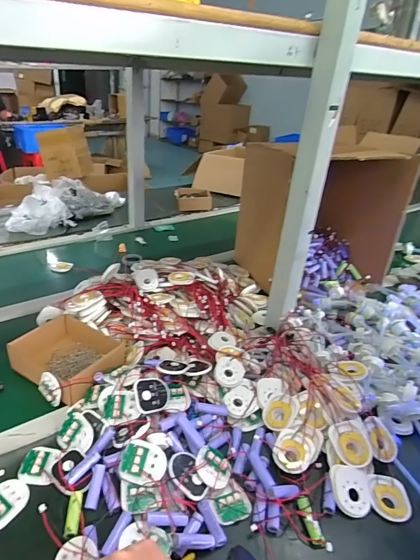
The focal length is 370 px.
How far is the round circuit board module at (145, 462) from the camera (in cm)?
46.9
